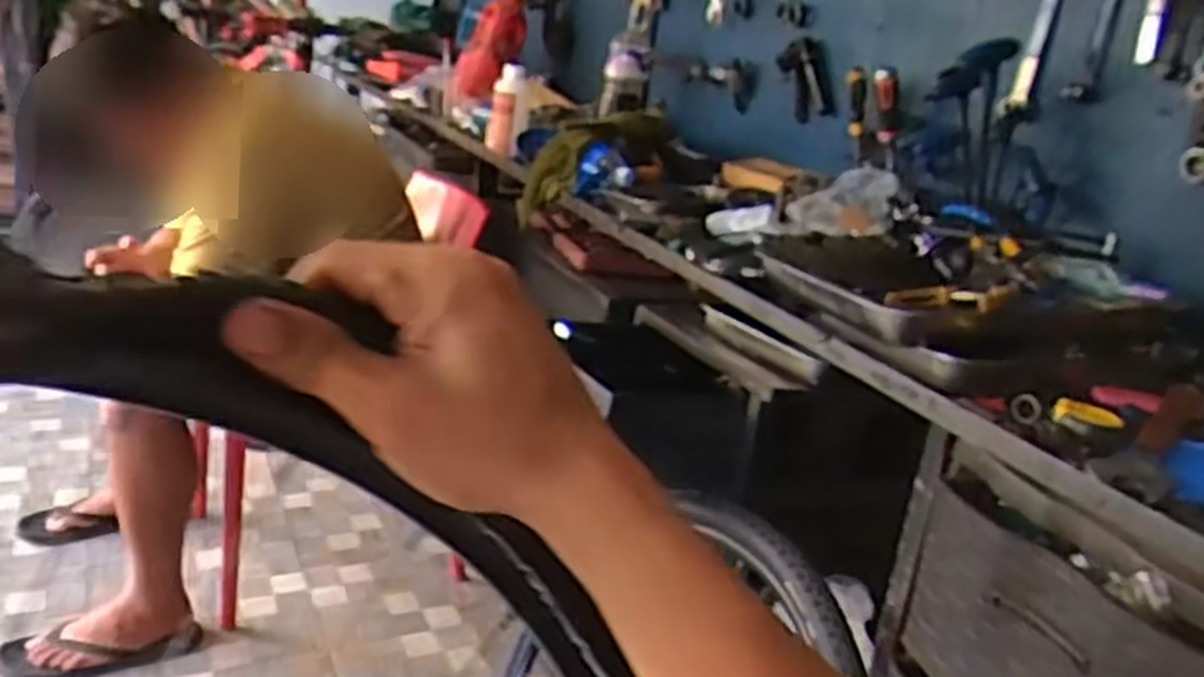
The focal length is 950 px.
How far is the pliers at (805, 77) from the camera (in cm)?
164.4
